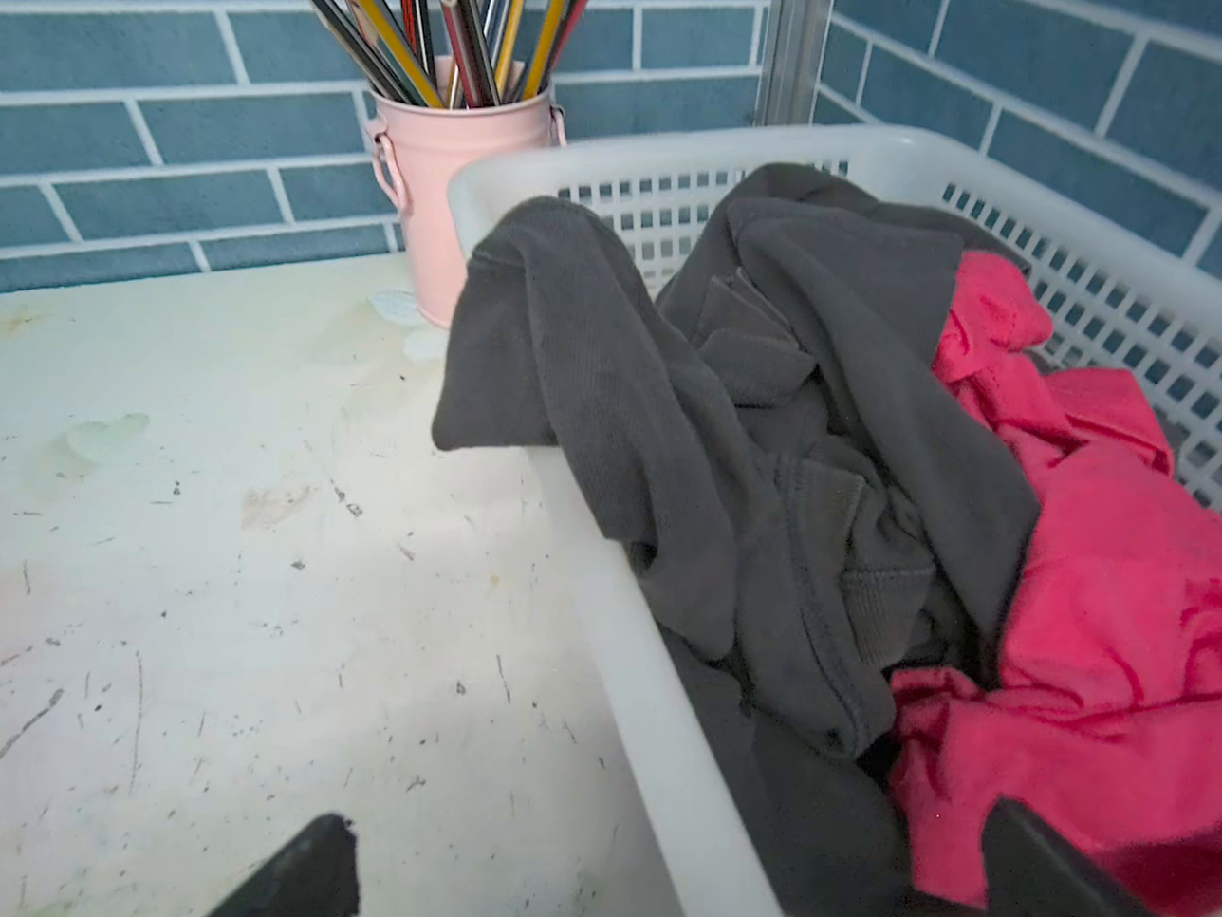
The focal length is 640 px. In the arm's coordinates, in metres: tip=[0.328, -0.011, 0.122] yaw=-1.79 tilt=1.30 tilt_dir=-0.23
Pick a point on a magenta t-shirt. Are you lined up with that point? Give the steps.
Magenta t-shirt: pixel (1133, 618)
Going straight down, the gripper lands at: (646, 871)
Error right in the picture ≈ 0.127 m
Error up in the picture ≈ 0.061 m
Picture right, in the arm's axes = (cos(yaw), sin(yaw)) = (cos(-1.79), sin(-1.79)) = (-0.217, -0.976)
Picture up, in the arm's axes = (-sin(yaw), cos(yaw)) = (0.976, -0.217)
Move = error right × picture right + error up × picture up = 0.127 × (-0.217, -0.976) + 0.061 × (0.976, -0.217) = (0.032, -0.137) m
Goal = tip + move = (0.328, -0.011) + (0.032, -0.137) = (0.360, -0.148) m
Distance to move = √(0.032² + (-0.137)²) = 0.141 m
Lined up (within 0.02 m)? 0.141 ≥ 0.02, so no
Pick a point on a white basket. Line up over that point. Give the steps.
White basket: pixel (679, 156)
Going straight down, the gripper lands at: (646, 871)
Error right in the picture ≈ 0.016 m
Error up in the picture ≈ 0.283 m
Picture right, in the arm's axes = (cos(yaw), sin(yaw)) = (cos(-1.79), sin(-1.79)) = (-0.217, -0.976)
Picture up, in the arm's axes = (-sin(yaw), cos(yaw)) = (0.976, -0.217)
Move = error right × picture right + error up × picture up = 0.016 × (-0.217, -0.976) + 0.283 × (0.976, -0.217) = (0.273, -0.077) m
Goal = tip + move = (0.328, -0.011) + (0.273, -0.077) = (0.601, -0.088) m
Distance to move = √(0.273² + (-0.077)²) = 0.284 m
Lined up before moving (within 0.02 m)? 0.284 ≥ 0.02, so no
